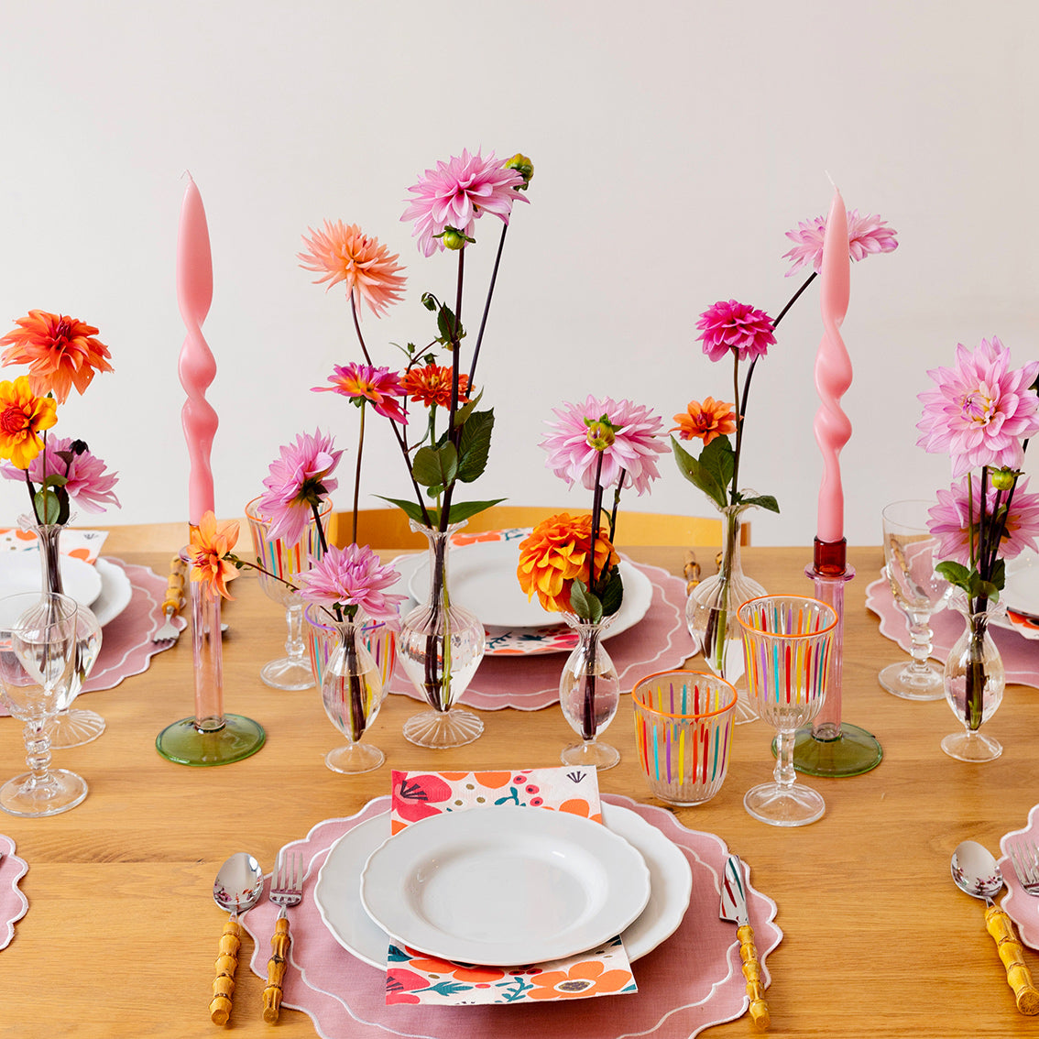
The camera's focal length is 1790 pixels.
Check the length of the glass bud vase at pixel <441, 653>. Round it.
0.2 meters

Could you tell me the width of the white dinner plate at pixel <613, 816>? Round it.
0.3 meters

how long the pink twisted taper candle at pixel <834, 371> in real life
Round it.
0.3 meters

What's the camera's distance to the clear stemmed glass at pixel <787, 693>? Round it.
1.4 meters

